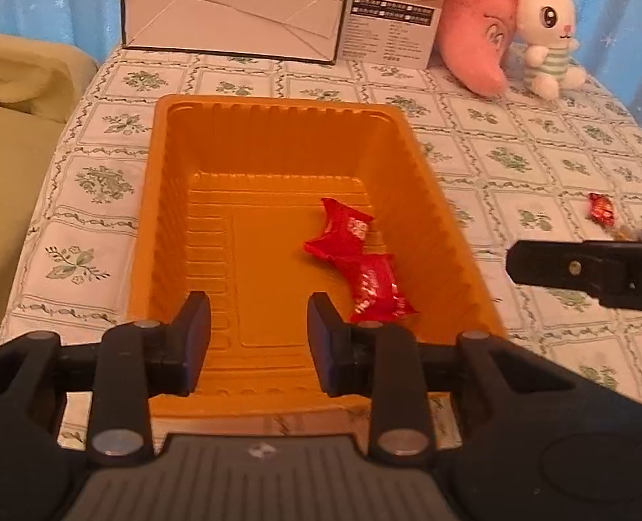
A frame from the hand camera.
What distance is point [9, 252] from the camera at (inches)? 28.2
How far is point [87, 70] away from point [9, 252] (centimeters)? 42.2
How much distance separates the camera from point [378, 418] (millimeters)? 73
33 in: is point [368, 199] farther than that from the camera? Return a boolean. False
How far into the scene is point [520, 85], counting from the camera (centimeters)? 66.0
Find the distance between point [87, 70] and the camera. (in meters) 0.874
